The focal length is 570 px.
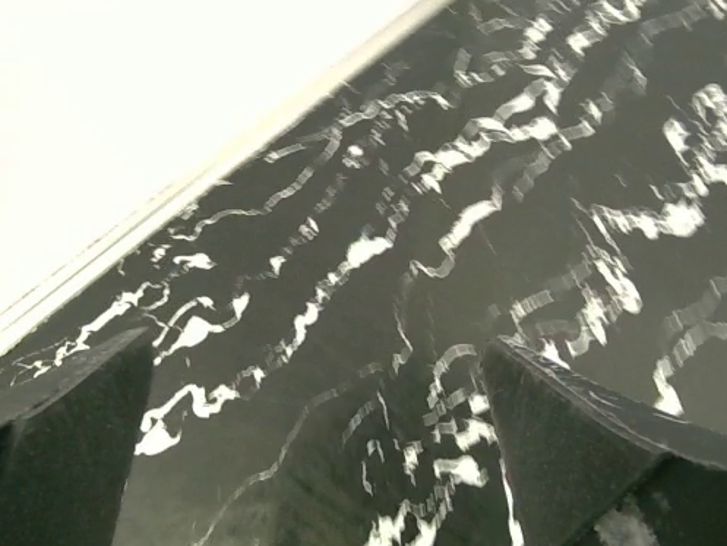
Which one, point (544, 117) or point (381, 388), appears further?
point (544, 117)

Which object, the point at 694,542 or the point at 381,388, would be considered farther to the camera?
the point at 381,388

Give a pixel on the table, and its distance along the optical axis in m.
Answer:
(544, 128), 0.404 m

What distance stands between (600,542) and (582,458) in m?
0.013

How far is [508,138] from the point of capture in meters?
0.398

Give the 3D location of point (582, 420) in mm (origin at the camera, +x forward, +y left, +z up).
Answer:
(95, -36, -24)

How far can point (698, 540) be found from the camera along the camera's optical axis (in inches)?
2.62

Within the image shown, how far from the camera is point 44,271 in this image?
0.331 metres

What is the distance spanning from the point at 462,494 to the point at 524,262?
139 mm

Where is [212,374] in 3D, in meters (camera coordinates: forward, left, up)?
(0.296, 0.080, -0.053)

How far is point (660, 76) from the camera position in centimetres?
43.7

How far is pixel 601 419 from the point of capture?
93mm

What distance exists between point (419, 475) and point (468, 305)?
0.324 ft

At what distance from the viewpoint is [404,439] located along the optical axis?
277mm

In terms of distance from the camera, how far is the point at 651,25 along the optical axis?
1.557ft

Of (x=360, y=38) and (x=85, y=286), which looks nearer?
(x=85, y=286)

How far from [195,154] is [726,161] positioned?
13.90 inches

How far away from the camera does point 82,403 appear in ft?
0.338
